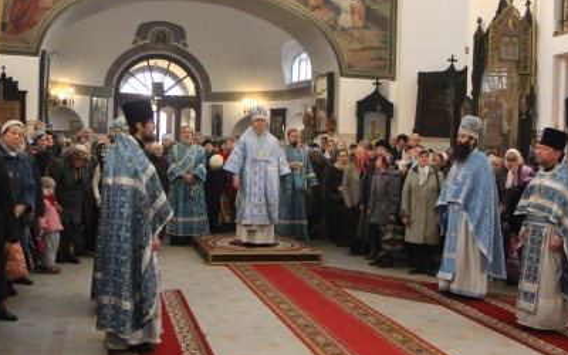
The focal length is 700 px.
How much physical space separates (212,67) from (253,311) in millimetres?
20986

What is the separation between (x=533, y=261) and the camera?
6.04 metres

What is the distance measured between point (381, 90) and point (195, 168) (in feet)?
25.3

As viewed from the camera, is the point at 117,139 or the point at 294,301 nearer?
the point at 117,139

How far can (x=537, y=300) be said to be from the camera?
235 inches

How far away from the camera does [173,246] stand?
10802mm

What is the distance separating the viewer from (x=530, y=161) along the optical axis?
11.2m

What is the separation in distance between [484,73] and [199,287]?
323 inches

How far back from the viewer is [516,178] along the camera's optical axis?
883 centimetres

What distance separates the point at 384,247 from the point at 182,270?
8.90 ft

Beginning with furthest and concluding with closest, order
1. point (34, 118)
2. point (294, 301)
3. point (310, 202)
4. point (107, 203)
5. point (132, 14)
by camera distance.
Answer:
point (132, 14) → point (34, 118) → point (310, 202) → point (294, 301) → point (107, 203)

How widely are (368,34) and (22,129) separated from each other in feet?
41.0

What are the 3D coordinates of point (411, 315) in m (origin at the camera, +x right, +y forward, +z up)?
(1.18, 6.52, -1.29)

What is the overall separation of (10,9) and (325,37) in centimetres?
729

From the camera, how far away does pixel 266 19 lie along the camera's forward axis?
18.4 meters

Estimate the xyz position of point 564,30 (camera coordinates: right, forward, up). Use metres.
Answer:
(4.83, 12.02, 2.53)

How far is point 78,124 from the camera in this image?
24330mm

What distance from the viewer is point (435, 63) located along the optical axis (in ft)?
57.1

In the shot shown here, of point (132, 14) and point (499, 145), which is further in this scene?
point (132, 14)

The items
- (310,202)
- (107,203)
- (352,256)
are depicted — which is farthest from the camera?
(310,202)

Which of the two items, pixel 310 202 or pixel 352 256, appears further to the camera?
pixel 310 202

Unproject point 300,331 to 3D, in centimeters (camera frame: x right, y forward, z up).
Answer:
(13, 582, -128)

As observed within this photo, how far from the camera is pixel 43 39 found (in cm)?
1539
